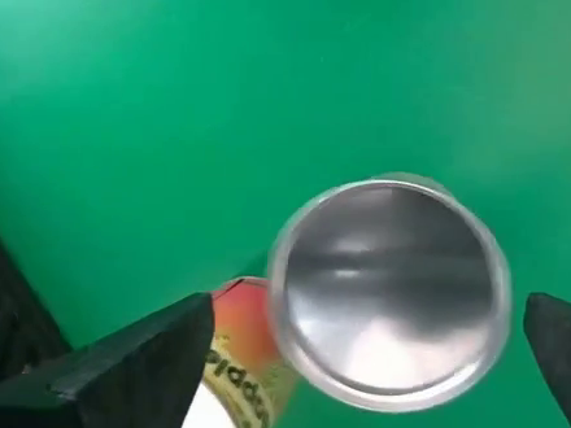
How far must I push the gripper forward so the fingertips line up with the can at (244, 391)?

0.8 in

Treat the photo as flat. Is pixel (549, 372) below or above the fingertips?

below

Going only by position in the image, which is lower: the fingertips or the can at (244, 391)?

the can at (244, 391)

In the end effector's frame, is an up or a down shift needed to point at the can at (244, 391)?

down

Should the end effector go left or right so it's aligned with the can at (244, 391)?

left

